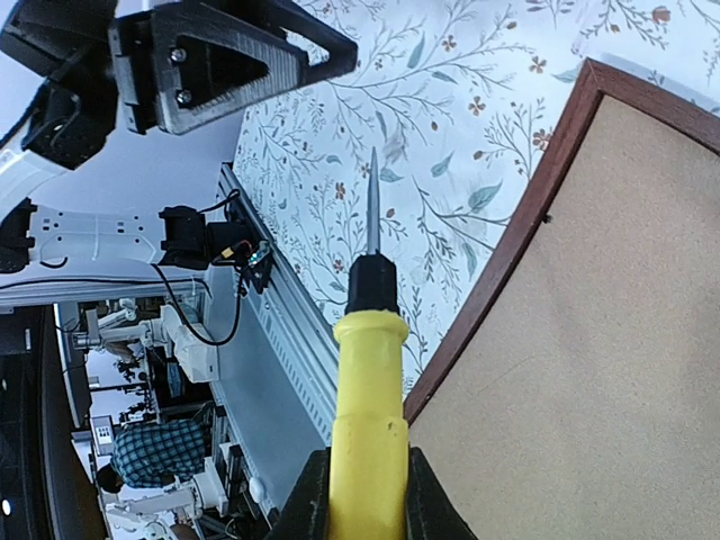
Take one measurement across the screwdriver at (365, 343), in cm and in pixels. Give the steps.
Actual span ≈ 1.5 cm
Edge pixels: (338, 343), (401, 345)
Span in the image = √((401 - 338)² + (345 - 343)²) = 63 px
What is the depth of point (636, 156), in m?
0.156
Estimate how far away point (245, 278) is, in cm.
62.8
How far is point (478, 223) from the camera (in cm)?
25.4
